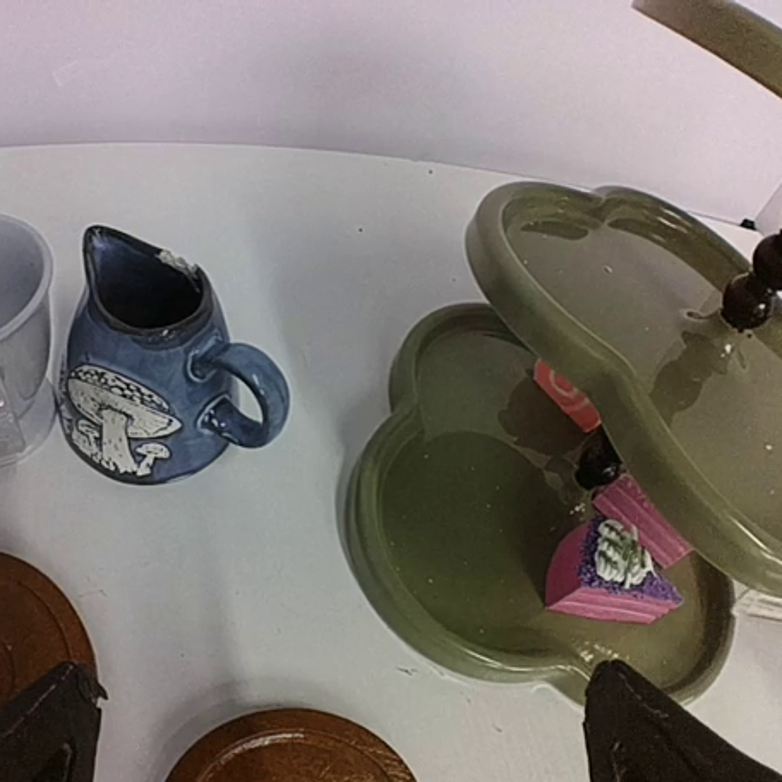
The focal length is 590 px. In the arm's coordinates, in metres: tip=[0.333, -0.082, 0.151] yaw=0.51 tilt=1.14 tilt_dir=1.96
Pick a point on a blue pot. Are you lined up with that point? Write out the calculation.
Blue pot: pixel (148, 369)
Where the gripper would land if lowered straight down: (251, 755)
Gap right in the image ≈ -0.061 m
Gap up in the image ≈ 0.134 m
Image right, in the arm's axes = (cos(yaw), sin(yaw)) = (cos(0.51), sin(0.51)) = (0.873, 0.488)
Image up, in the arm's axes = (-sin(yaw), cos(yaw)) = (-0.488, 0.873)
Move = gap right · image right + gap up · image up = -0.061 · (0.873, 0.488) + 0.134 · (-0.488, 0.873) = (-0.119, 0.087) m
Target = tip + move = (0.333, -0.082) + (-0.119, 0.087) = (0.214, 0.005) m
Length of the move = √((-0.119)² + 0.087²) = 0.147 m
Lined up (within 0.02 m)? 0.147 ≥ 0.02, so no
